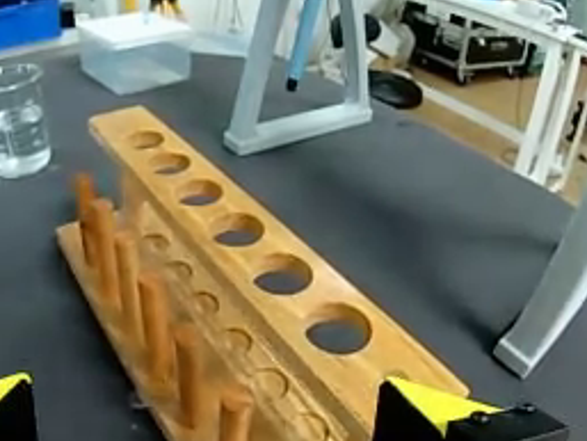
The distance of the wooden rack at column 222, row 343 from the surface at column 266, row 165 is about 8.0in.
Taking depth into account, the surface at column 286, row 375 and the surface at column 368, row 245 are 5.3in apart.
In camera coordinates, the wooden rack at column 222, row 343 has a depth of 9.0in.
The depth of the surface at column 457, row 87 is 120.8in.
Relative to the camera, the surface at column 286, row 375 sits at a depth of 8.5in.
The depth of the surface at column 266, row 165 exceeds that of the surface at column 368, row 245 by 3.0in.
From where the picture was taken, the surface at column 412, row 51 is about 126.6in away.
In camera coordinates, the surface at column 346, row 186 has a depth of 15.2in.
